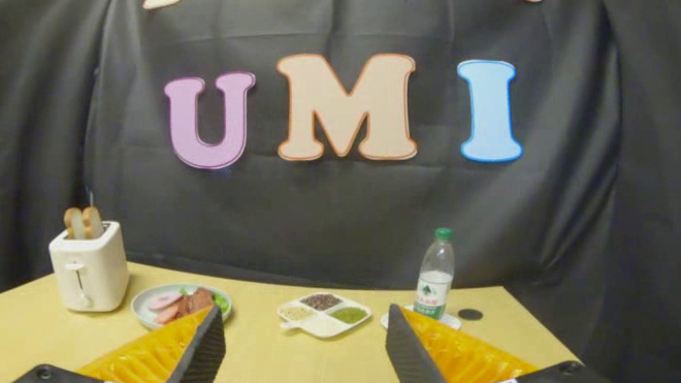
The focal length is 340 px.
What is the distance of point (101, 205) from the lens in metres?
0.99

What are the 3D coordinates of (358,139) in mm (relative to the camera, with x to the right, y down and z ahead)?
(48, -154, 875)

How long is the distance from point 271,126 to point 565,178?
0.85 metres

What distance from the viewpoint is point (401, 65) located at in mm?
835

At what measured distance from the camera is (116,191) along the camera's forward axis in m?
0.97

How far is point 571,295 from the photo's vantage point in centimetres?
82.8

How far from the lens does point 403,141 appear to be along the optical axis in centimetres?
85.9

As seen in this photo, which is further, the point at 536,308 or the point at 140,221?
the point at 140,221

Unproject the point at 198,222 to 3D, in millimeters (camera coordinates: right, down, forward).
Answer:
(-425, 109, 953)

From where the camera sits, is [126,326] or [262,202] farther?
[262,202]

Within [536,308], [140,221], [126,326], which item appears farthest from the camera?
[140,221]

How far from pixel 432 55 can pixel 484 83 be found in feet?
0.54

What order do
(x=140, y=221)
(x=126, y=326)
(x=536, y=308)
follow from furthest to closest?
(x=140, y=221) → (x=536, y=308) → (x=126, y=326)

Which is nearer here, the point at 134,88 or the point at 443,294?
the point at 443,294

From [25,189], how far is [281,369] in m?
1.09

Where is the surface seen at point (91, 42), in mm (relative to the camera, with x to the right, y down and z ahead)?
(-929, -649, 900)

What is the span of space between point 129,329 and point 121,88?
0.91 m

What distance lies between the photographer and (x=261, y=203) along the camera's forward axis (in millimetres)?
924

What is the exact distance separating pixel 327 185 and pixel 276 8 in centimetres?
62.4

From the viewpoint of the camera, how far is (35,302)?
503mm

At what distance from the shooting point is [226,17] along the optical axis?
87.6 cm

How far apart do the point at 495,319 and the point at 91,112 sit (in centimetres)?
144.3

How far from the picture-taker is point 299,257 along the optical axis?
93.0 cm
